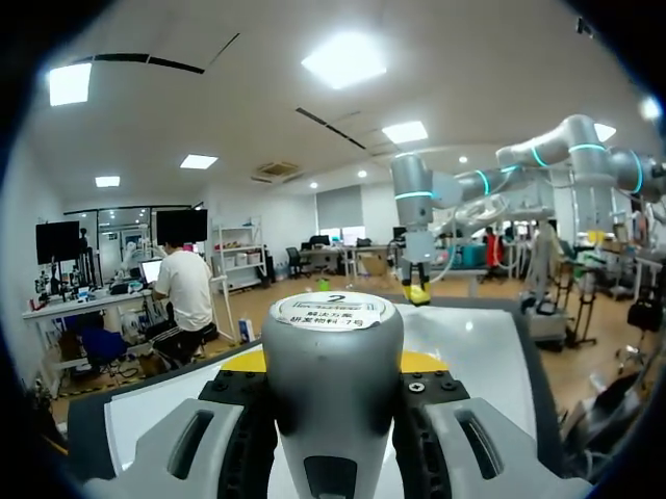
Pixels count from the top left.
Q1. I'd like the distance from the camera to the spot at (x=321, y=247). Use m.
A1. 5.90 m.

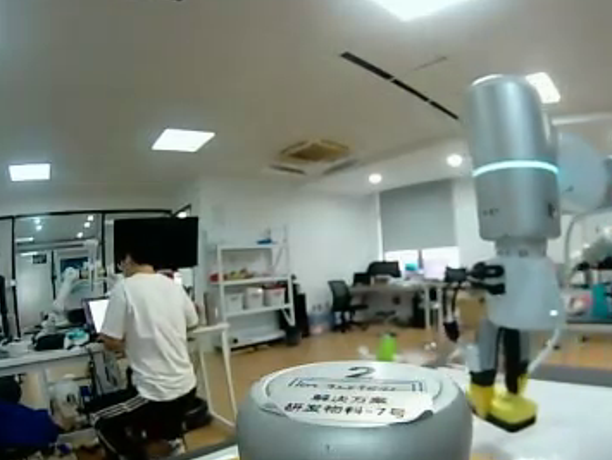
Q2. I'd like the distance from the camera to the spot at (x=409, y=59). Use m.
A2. 2.61 m.

